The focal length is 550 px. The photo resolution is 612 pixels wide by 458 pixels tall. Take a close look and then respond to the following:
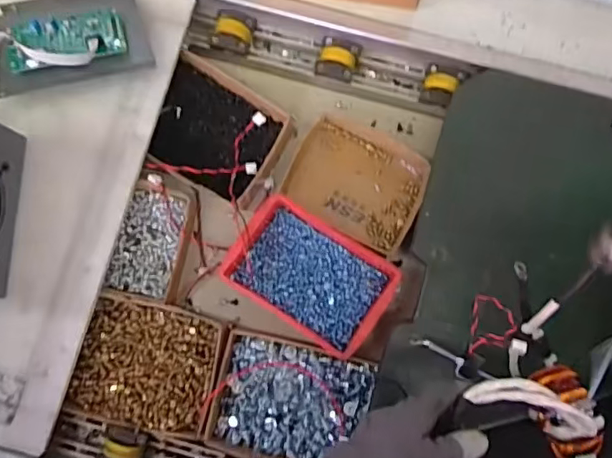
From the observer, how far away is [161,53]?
2.344 feet

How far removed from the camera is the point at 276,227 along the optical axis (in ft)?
2.468

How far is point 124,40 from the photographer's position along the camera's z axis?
2.341ft

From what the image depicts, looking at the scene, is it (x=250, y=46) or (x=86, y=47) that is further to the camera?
(x=250, y=46)

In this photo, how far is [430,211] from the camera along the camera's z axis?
0.674 metres

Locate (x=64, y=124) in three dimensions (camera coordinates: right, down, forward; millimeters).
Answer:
(-309, -134, 712)

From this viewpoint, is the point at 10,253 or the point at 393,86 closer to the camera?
the point at 10,253

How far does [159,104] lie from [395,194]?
337 mm

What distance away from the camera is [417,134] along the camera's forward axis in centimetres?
77.2

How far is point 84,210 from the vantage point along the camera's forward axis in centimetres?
69.5

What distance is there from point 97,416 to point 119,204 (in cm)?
26.7

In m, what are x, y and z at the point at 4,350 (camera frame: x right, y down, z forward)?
(-0.364, 0.147, 0.672)

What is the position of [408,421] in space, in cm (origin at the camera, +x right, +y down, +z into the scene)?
(8.2, 15.4, 43.5)

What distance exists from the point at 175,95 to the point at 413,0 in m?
0.346

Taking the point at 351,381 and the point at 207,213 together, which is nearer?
the point at 351,381

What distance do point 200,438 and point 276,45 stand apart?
53.9 centimetres

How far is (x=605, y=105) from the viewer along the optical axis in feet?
2.187

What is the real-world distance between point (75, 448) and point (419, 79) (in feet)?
2.164

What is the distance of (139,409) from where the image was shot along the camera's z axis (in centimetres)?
69.0

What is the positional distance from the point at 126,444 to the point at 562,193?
0.628 m

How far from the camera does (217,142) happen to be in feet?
2.536
